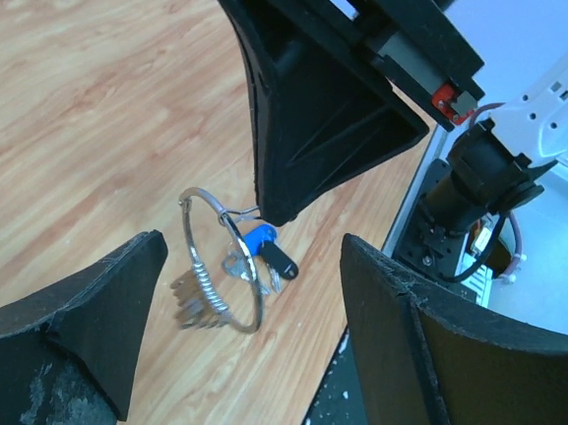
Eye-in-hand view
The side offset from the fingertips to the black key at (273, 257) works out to 2.3 centimetres to the right.
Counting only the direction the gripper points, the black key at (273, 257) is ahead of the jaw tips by 13.7 centimetres.
